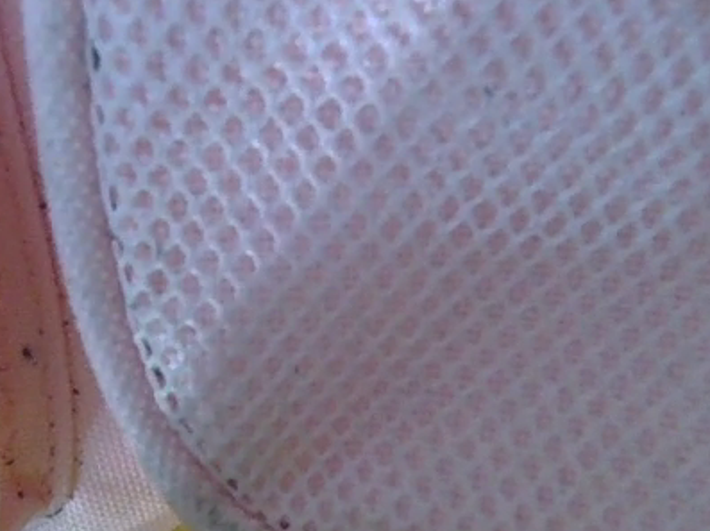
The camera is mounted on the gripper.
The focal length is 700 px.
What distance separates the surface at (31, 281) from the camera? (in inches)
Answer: ~2.9 inches
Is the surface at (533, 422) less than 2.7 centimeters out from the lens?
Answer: no
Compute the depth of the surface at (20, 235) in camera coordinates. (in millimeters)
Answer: ~73 millimeters
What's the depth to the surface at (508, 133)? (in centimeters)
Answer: ~5.7 centimeters
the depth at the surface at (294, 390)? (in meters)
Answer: ~0.064 meters
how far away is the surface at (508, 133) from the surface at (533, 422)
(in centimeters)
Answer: ~2.6 centimeters
